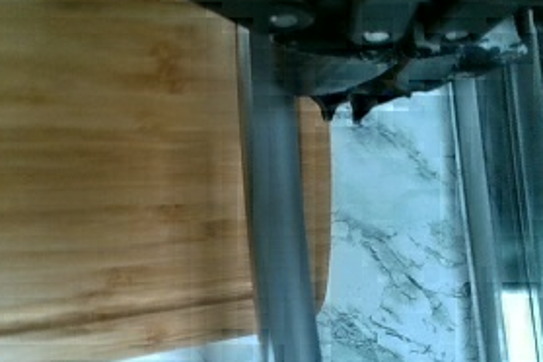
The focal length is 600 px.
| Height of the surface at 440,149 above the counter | 0.000 meters |
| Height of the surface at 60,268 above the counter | 0.021 meters |
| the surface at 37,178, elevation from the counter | 0.022 meters |
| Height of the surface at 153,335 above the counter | 0.021 meters |
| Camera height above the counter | 0.234 meters |
